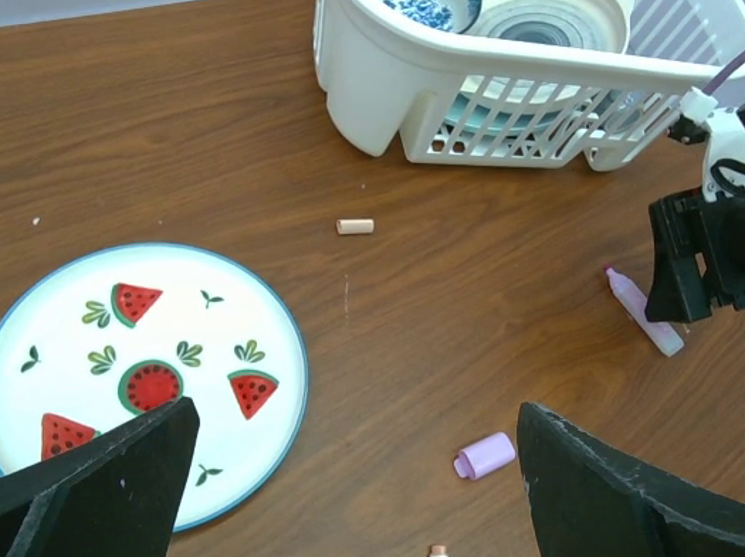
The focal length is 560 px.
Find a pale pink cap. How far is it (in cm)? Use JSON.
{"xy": [487, 454], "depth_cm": 40.7}
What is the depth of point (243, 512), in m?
0.36
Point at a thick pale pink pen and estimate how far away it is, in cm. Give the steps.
Location: (633, 298)
Edge pixels: (606, 269), (676, 350)
Size in the image = sqrt((676 - 606)^2 + (350 - 269)^2) = 107 px
Actual size ≈ 9.9 cm
Distance = focal length * actual size / size in the image = 560 * 9.9 / 107 = 51.8 cm
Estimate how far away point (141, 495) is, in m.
0.11
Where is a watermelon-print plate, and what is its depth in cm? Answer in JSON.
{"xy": [138, 326], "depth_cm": 38.9}
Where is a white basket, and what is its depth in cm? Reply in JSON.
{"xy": [393, 74], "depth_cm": 41.9}
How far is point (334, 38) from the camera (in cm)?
44.5
